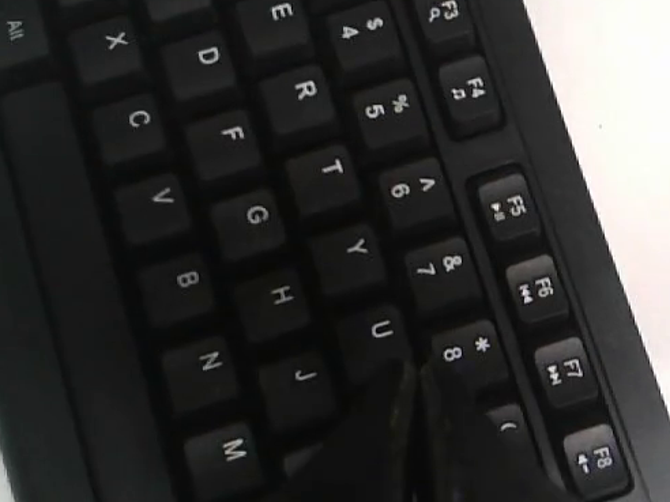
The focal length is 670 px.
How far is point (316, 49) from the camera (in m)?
0.156
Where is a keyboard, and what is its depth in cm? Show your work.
Location: (281, 188)
Edge pixels: (31, 273), (597, 230)
Size in the image = sqrt((597 - 31)^2 + (273 - 230)^2) = 568 px
Real size ≈ 12.8 cm
Depth = focal length * real size / size in the image = 670 * 12.8 / 568 = 15.1 cm
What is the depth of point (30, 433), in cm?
14.9
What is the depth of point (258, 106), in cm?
15.5
